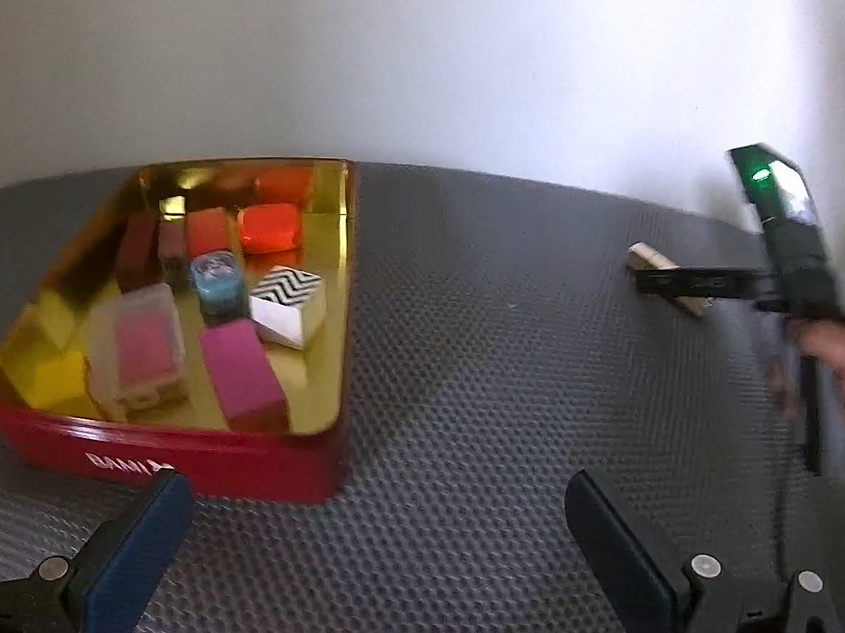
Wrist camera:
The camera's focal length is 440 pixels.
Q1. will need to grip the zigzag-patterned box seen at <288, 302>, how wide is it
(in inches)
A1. roughly 1.7 in

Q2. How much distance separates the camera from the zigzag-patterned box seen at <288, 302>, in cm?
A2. Estimated at 22.9 cm.

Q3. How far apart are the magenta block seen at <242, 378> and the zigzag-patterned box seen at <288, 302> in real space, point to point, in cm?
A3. Roughly 5.0 cm in a straight line.

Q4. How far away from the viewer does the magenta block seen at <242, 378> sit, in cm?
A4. The camera is 20.1 cm from the magenta block seen at <242, 378>.

